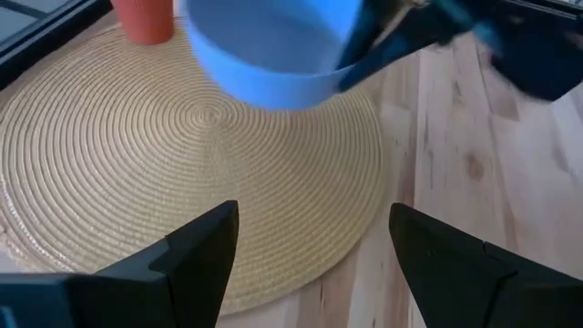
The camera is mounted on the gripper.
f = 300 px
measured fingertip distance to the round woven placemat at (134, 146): 9.0 inches
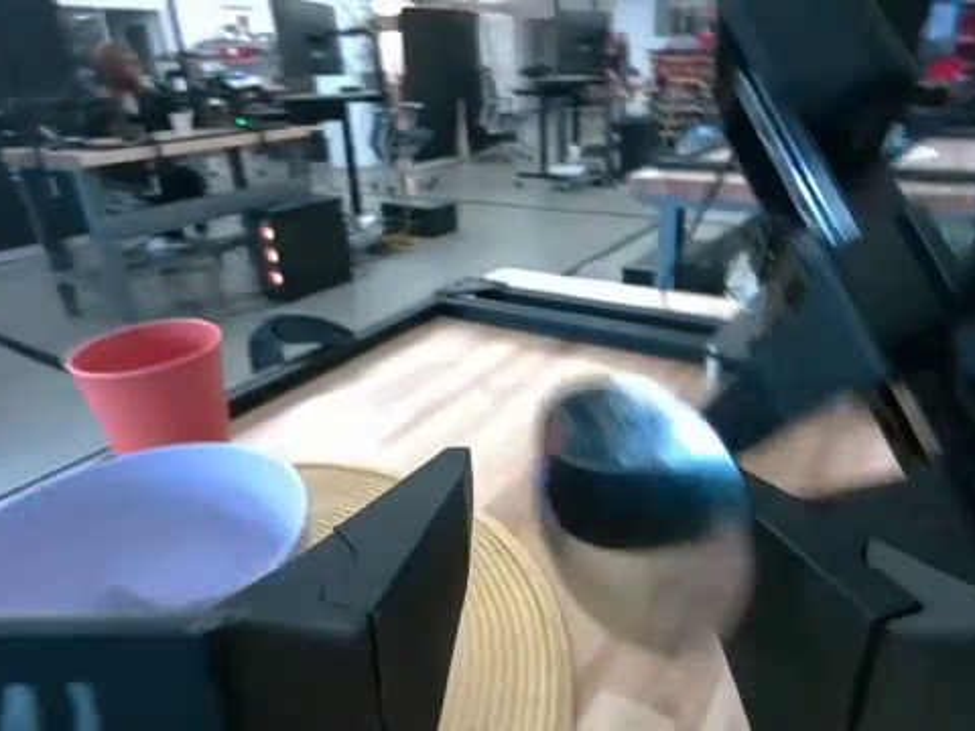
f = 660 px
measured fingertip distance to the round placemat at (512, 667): 9.0 inches
